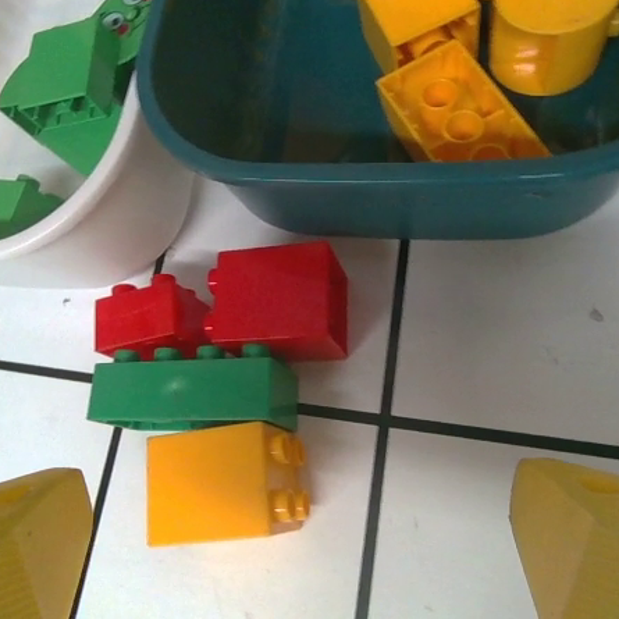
<question>In a list sorted by increasing x-coordinate, would an object exactly at the image centre come before or after the long green lego near (195,390)?</question>
<answer>after</answer>
<question>For the long green lego near (195,390) to come late in a sideways sweep across the picture, which side should the sweep start on, right or left?</question>
<answer>right</answer>
